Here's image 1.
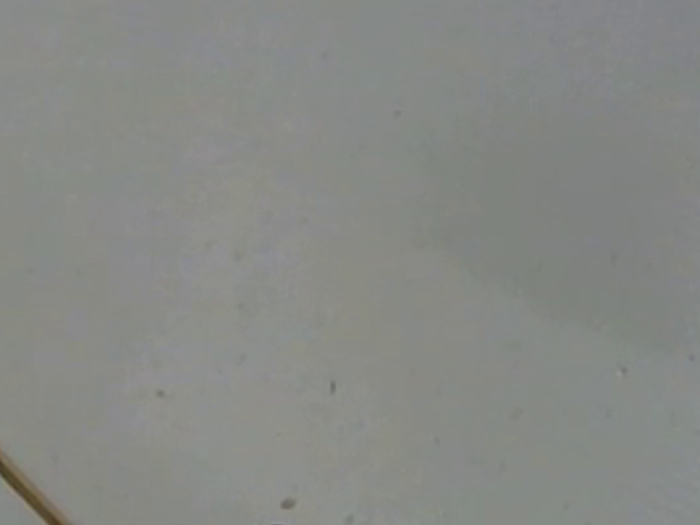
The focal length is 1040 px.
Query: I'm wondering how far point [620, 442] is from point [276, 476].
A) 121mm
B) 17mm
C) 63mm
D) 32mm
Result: A
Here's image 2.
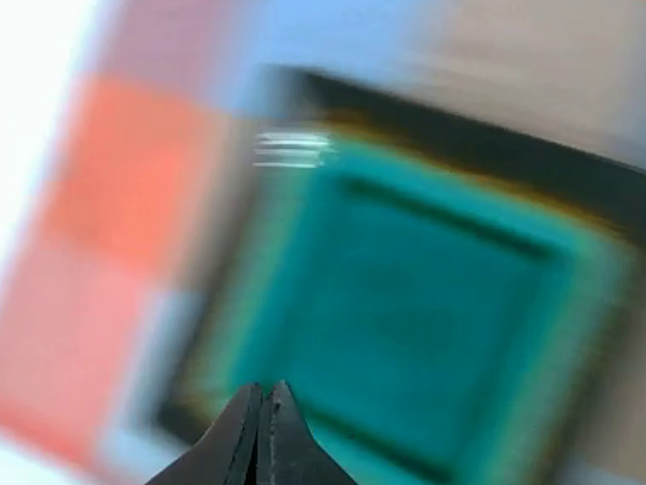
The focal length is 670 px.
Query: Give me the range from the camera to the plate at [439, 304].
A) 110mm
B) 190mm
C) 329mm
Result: C
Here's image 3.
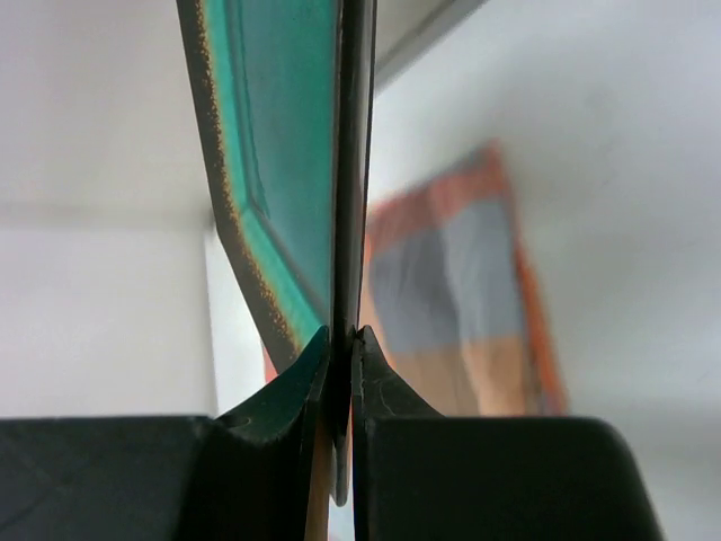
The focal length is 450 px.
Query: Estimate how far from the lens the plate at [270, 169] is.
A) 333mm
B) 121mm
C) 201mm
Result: C
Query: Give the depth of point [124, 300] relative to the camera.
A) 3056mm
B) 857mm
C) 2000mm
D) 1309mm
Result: B
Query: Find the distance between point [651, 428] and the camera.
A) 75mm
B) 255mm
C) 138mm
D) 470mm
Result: B
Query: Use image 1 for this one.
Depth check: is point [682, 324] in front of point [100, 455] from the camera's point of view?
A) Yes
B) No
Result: A
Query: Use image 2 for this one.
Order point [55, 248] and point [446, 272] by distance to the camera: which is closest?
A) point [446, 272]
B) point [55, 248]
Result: A
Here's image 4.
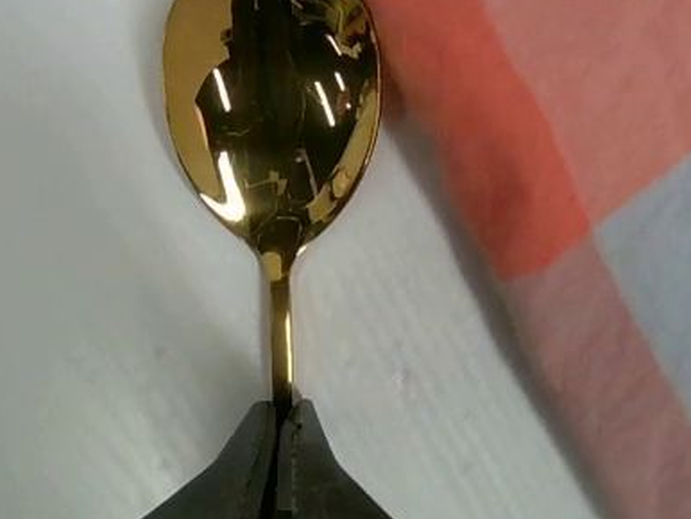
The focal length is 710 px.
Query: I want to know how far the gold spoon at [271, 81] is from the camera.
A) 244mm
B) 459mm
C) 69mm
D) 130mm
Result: D
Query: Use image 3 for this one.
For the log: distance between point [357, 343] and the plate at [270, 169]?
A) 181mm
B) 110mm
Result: B
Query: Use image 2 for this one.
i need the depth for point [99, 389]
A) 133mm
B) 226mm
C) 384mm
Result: C
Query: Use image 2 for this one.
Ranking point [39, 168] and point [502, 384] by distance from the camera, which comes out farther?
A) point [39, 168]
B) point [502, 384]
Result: A
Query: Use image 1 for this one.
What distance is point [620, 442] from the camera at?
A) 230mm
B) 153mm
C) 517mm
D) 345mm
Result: D
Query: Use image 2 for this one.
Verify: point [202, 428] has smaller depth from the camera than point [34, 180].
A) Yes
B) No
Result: A
